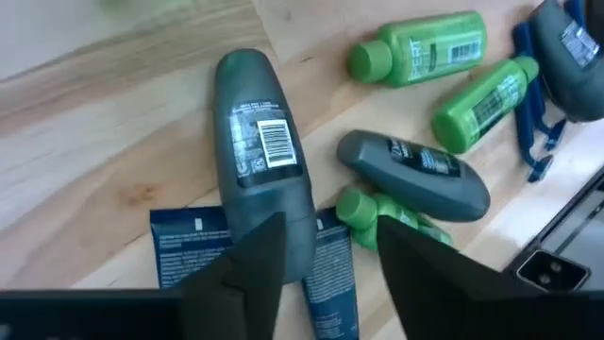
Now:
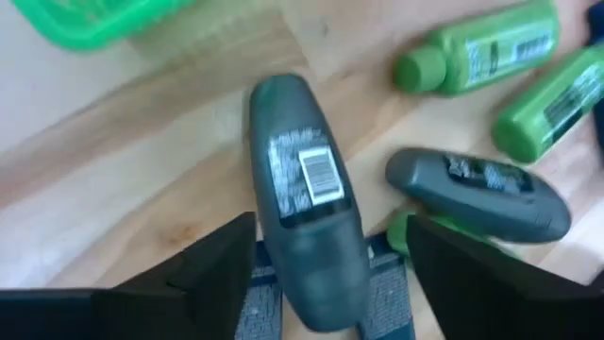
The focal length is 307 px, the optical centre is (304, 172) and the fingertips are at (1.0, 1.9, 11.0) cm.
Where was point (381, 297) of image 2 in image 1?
[328, 264]
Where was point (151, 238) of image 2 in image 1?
[110, 197]
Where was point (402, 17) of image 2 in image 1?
[357, 14]
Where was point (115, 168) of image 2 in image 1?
[77, 125]
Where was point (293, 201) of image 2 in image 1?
[249, 163]
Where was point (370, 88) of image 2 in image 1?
[326, 74]
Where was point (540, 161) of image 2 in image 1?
[471, 153]
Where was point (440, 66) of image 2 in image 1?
[387, 59]
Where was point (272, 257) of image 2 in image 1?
[228, 218]
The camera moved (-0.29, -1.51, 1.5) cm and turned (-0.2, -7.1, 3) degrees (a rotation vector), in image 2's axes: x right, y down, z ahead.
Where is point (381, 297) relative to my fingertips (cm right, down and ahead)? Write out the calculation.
Same point in image 1: (328, 264)
Lens distortion: small
With the camera's turn undone = (328, 264) rotated by (0.2, 7.1, -3) degrees = (372, 262)
Parallax in y = 262 - 297 = -35 px
Pixels from centre = 262 - 172 = 90 px
Depth = (focal length * move down - pixels from centre * move ahead) / parallax = (307 * (-1.51) - 90 * 1.5) / (-35) = (-463.57 - 135) / (-35) = -598.57 / (-35) = 17.1 cm
Right of the camera = (x - centre x) * depth / focal length = (381 - 304) * 17.1 / 307 = 4.3 cm
Down from the camera = (y - centre y) * depth / focal length = (297 - 172) * 17.1 / 307 = 7.0 cm
Offset = (right, down, depth) - fingertips = (4.3, 7.0, 17.1) - (1.0, 1.9, 11.0) = (3.3, 5.1, 6.1) cm
Between the fingers? no
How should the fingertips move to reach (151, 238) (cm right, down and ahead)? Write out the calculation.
Same point in image 1: (110, 197)
Lens distortion: small
With the camera's turn undone = (110, 197) rotated by (0.2, 7.1, -3) degrees = (161, 203)
Parallax in y = 203 - 238 = -35 px
Pixels from centre = 203 - 172 = 31 px
Depth = (focal length * move down - pixels from centre * move ahead) / parallax = (307 * (-1.51) - 31 * 1.5) / (-35) = (-463.57 - 46.5) / (-35) = -510.07 / (-35) = 14.6 cm
Right of the camera = (x - centre x) * depth / focal length = (151 - 304) * 14.6 / 307 = -7.3 cm
Down from the camera = (y - centre y) * depth / focal length = (238 - 172) * 14.6 / 307 = 3.1 cm
Offset = (right, down, depth) - fingertips = (-7.3, 3.1, 14.6) - (1.0, 1.9, 11.0) = (-8.3, 1.2, 3.6) cm
Between the fingers? no
